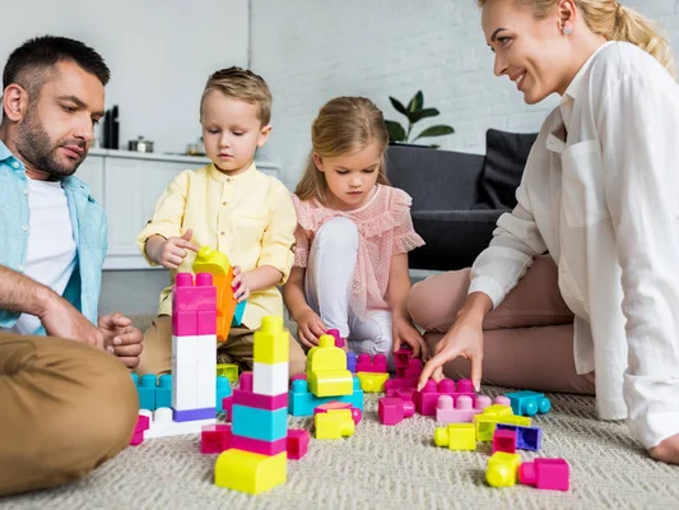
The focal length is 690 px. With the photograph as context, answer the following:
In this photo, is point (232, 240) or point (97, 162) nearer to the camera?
point (232, 240)

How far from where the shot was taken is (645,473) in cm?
90

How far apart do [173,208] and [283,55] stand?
11.5ft

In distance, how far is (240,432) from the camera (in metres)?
0.83

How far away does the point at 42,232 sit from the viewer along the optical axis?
1207 millimetres

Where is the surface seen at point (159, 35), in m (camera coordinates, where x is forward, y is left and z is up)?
(4.57, 1.20, 1.47)

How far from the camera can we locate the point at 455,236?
7.78ft

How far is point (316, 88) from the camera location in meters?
4.56

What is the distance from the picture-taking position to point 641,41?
1.25m

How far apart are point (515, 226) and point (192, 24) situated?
390 centimetres

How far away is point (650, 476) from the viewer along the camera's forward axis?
891 mm

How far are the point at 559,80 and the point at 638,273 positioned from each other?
1.31ft

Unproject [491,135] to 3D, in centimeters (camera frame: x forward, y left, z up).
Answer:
(279, -61, 48)

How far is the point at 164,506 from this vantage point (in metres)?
0.74

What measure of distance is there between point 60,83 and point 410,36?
9.73ft

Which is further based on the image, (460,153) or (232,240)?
(460,153)

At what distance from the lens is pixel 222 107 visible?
59.0 inches

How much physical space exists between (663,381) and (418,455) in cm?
35

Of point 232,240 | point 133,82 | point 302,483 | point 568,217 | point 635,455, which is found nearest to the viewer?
point 302,483

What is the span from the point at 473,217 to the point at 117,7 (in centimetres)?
315

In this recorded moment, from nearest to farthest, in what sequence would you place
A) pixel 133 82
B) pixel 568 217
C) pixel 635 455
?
pixel 635 455, pixel 568 217, pixel 133 82

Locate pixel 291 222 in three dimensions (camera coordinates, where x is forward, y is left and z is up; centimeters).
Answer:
(158, 11, 7)

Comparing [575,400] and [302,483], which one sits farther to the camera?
[575,400]
